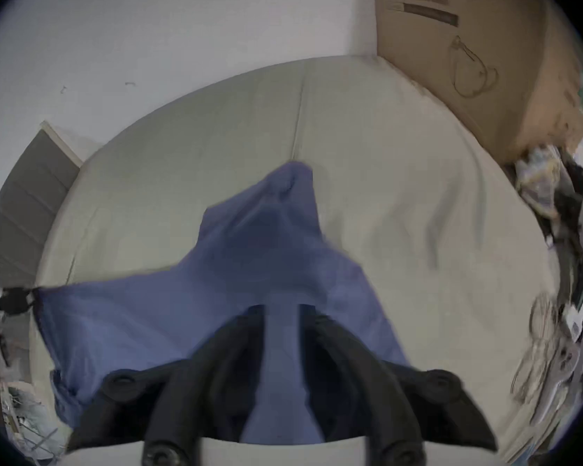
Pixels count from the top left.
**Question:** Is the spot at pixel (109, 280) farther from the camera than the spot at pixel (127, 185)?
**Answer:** No.

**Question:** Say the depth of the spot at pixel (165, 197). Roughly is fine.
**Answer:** 28 cm.

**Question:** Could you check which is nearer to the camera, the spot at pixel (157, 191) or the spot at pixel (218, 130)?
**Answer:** The spot at pixel (157, 191).

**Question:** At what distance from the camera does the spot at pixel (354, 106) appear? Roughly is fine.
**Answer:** 31 cm.

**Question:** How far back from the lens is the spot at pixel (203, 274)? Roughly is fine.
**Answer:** 21 cm.

